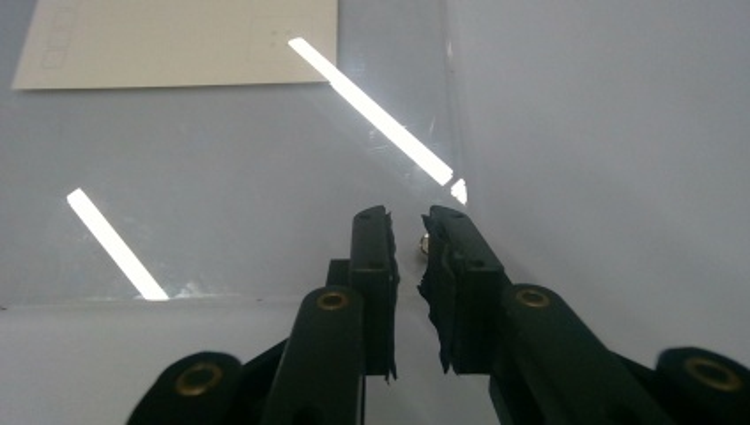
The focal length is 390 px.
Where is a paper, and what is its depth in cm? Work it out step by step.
Pixel: (177, 45)
Opposite edges: (25, 44), (337, 46)
Size in pixels = √((337 − 25)² + (46 − 44)²) = 312 px
True size ≈ 13.6 cm
Distance = focal length × true size ÷ size in pixels = 390 × 13.6 ÷ 312 = 17.0 cm
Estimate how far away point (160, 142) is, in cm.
15.2
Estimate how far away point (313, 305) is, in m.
0.068
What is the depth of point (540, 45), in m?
0.166
